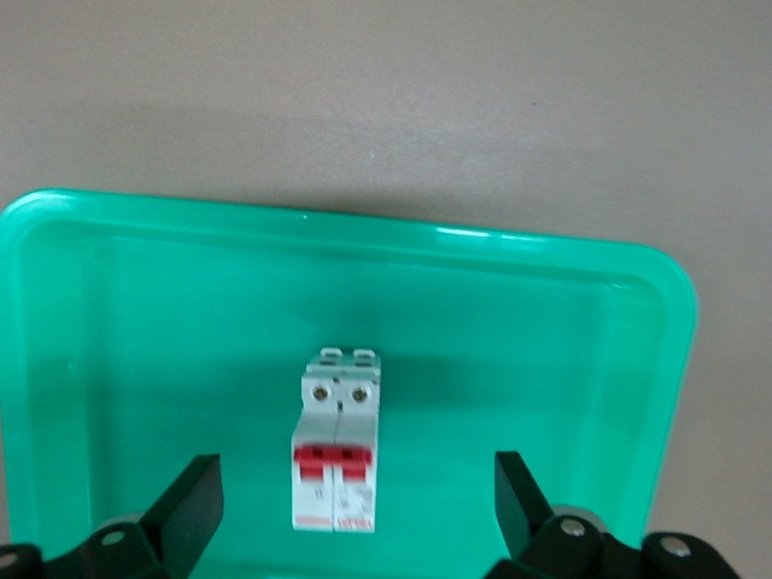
Q1. The breaker is the goal: which vertical direction on screen gets the green tray seen at (164, 322) there? Return JSON.
A1. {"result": "down"}

Q2. To line up with the green tray seen at (164, 322), should the gripper head left or head right? Return JSON.
A2. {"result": "left"}

Q3. To get to the green tray seen at (164, 322) in this view, which way must the breaker slide, left or right? Return JSON.
A3. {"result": "left"}

